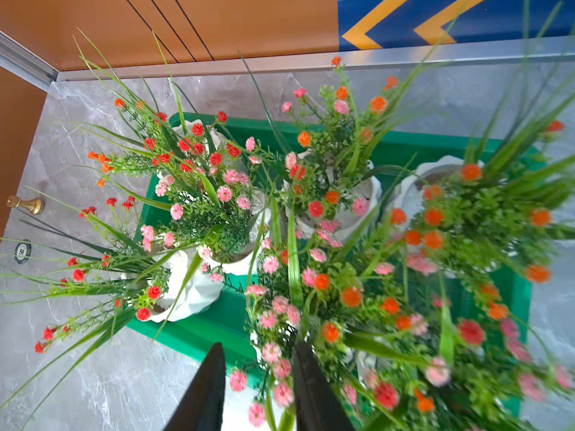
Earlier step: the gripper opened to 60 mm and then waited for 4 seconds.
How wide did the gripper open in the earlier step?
60 mm

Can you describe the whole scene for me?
The camera looks down on artificial-looking plants with red, pink and orange flowers, set in white pots in a green container. Around it is a grey marbled floor, with an orange-brown panel and a blue section with yellow chevrons along the top. A small gold pawn-like piece and a small dark round object lie at the left, and dark gripper fingers reach in from the bottom.

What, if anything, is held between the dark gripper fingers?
Nothing that can be seen

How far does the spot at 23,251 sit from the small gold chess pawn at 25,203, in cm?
Around 8.3 cm

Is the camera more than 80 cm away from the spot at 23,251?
Nope

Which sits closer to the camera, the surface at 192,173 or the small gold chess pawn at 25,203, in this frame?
The surface at 192,173

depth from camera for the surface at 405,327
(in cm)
Around 14.9 cm

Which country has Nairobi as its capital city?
Kenya

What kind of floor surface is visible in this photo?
Grey, marble-look flooring

